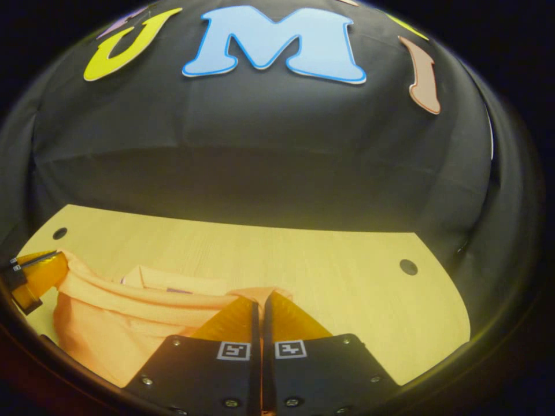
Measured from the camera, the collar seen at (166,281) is 22.2 cm away.
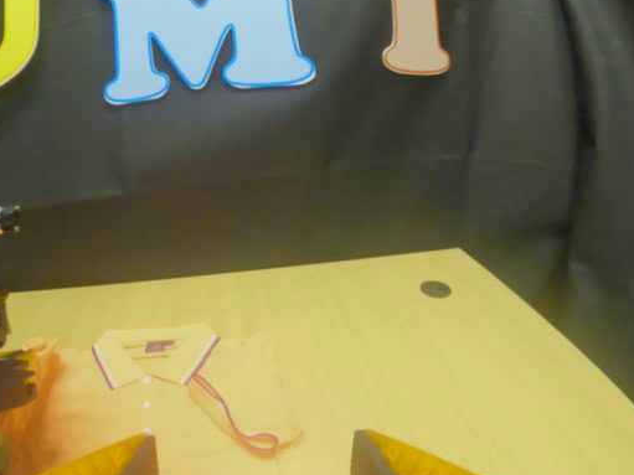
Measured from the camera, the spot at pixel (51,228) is 59.0 cm away.
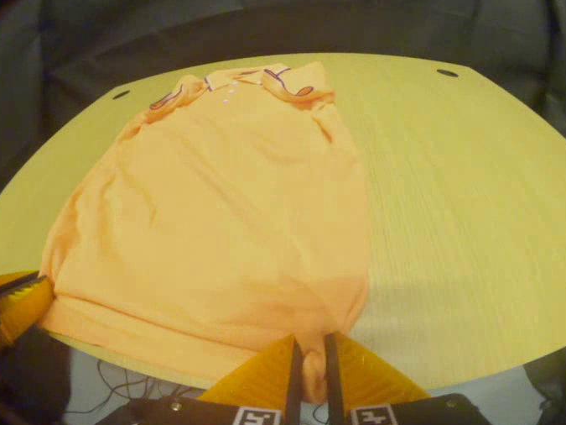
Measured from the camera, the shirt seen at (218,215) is 22.1 cm away.
